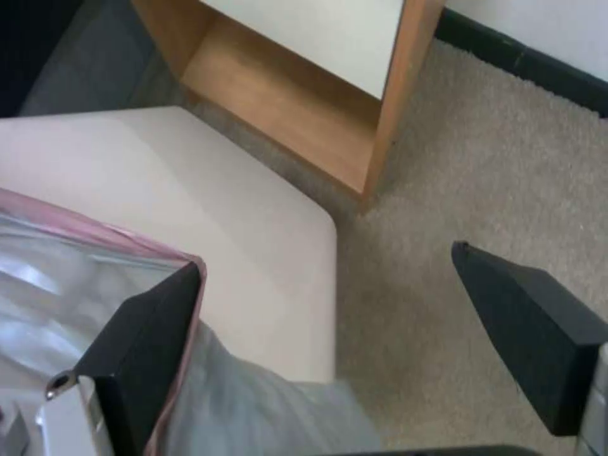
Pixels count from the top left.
From the look of it, the point at (159, 94) is 25.0 inches from the camera.
Of the point at (333, 32) and the point at (41, 103), the camera is closer to the point at (333, 32).
Measured from the camera, the point at (444, 171) is 22.6 inches away.
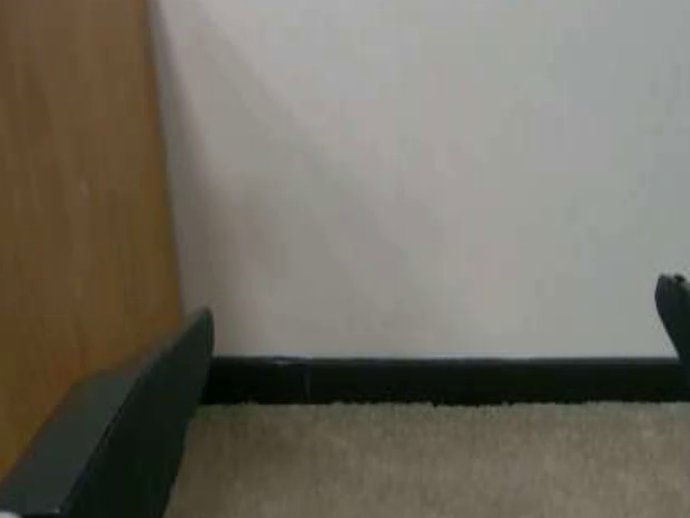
From the look of it, the point at (74, 189) is 18.8 inches from the camera.
Measured from the camera, the point at (435, 272) is 26.7 inches away.
